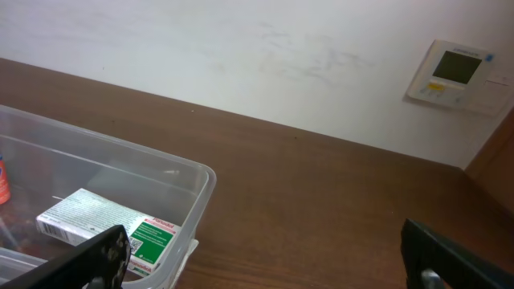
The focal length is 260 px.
### Determine whether the container near [63, 159] is within 10cm of the end-effector fingertips.
[A] No
[B] Yes
A

